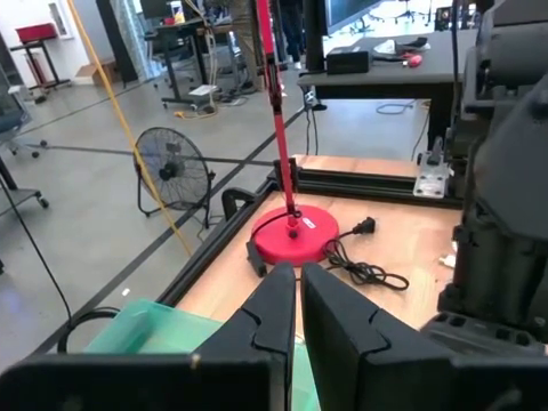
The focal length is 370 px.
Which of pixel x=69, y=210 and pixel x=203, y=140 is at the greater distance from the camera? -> pixel x=203, y=140
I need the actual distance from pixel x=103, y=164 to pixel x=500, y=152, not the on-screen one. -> approx. 378 cm
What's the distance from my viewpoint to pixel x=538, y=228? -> approx. 16 cm
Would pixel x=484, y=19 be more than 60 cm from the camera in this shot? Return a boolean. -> false
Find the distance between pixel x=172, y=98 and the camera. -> approx. 502 cm
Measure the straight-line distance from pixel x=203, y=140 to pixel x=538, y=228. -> approx. 370 cm
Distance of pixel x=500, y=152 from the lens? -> approx. 17 cm
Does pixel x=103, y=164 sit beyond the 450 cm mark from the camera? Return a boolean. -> false
